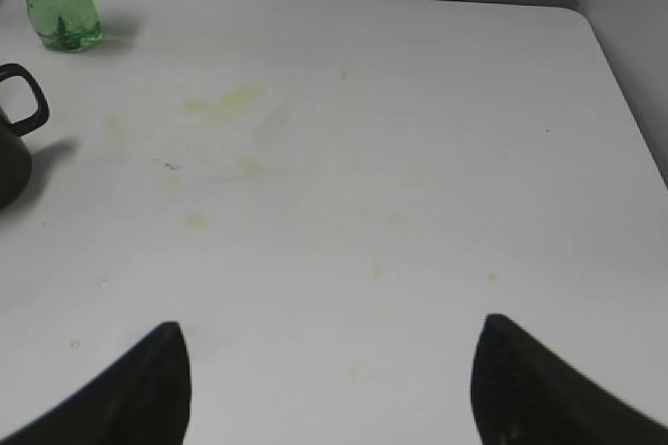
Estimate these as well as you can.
| the handle horizontal side vs hand | left |
| fingertip-to-black mug distance | 14 inches |
| end effector to the handle axial | 12 inches |
